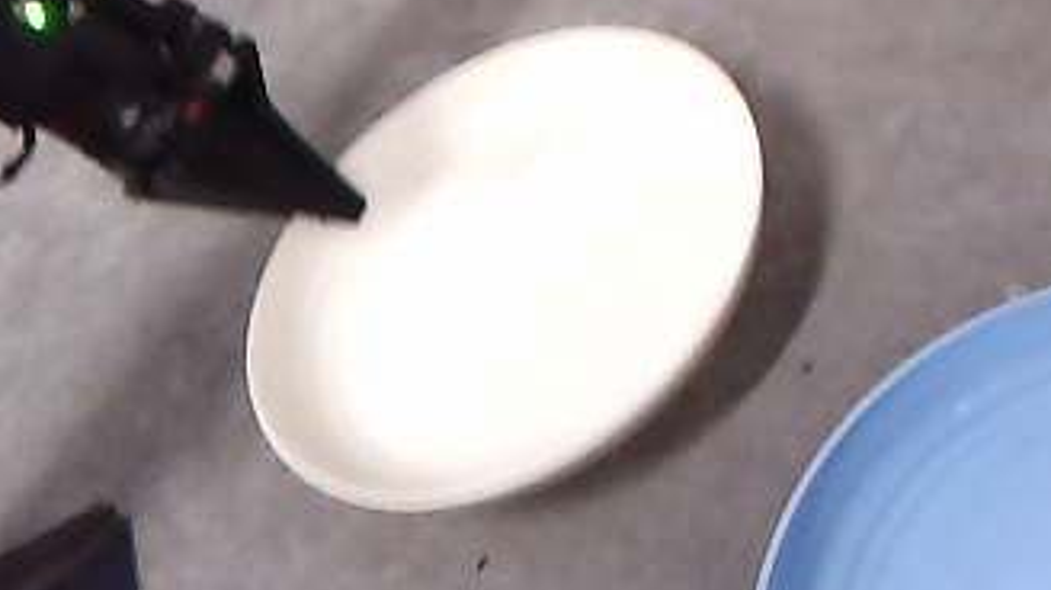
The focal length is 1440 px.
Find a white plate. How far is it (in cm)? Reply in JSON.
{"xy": [456, 347], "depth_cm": 50.5}
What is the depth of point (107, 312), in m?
0.633
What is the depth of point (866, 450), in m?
0.393
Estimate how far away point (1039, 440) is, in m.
0.387
